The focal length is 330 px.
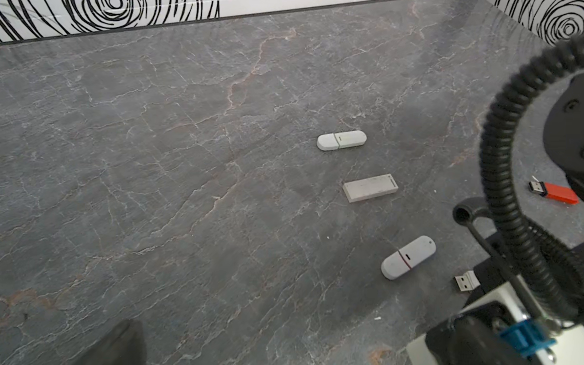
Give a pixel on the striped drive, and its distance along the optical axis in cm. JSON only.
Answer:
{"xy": [408, 256], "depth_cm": 29.8}

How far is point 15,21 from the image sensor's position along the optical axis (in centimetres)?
38.1

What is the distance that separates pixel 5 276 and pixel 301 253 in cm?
21.7

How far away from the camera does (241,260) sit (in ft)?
0.913

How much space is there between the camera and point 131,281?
10.04 inches

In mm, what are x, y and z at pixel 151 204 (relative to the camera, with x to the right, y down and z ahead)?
(-122, 17, 290)

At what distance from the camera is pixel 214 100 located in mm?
370

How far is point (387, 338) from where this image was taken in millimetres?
266

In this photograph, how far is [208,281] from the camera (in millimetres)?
265

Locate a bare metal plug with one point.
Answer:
[467,281]

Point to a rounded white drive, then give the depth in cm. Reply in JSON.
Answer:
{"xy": [342, 141], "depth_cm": 36.0}

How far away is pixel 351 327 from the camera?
0.266m

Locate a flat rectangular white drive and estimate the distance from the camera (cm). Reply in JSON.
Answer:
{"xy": [369, 188], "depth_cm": 33.2}

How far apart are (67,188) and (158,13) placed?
28.6 centimetres

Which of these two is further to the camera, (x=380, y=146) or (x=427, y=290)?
(x=380, y=146)

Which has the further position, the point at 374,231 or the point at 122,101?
the point at 122,101

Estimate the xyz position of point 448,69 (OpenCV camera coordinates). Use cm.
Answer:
(24.3, -16.6, 49.3)

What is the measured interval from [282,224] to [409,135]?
200 millimetres

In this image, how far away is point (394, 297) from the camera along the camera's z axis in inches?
11.20

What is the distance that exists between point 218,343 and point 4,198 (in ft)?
0.674

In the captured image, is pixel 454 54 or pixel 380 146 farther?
pixel 454 54
